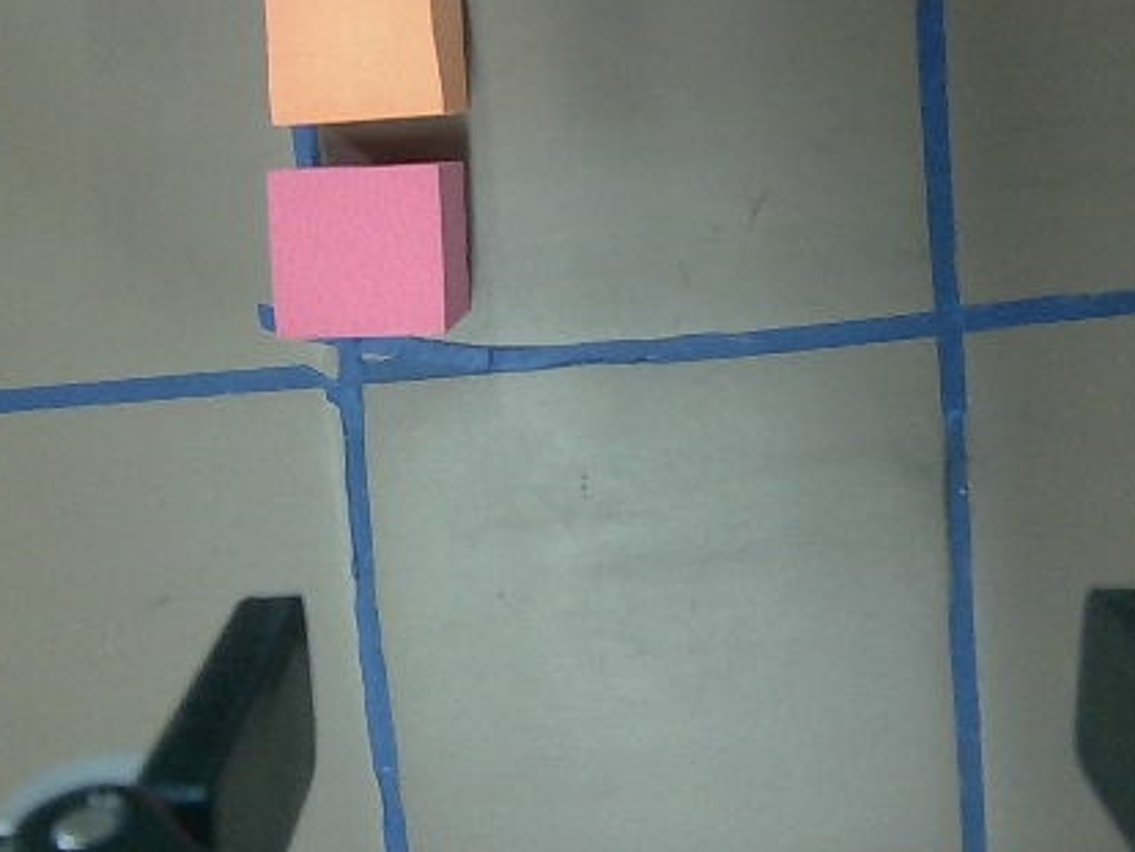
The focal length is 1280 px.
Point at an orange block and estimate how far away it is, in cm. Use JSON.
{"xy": [365, 23], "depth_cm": 43.5}
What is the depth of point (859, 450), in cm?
50.4
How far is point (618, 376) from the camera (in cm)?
50.4
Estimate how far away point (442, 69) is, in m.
0.45
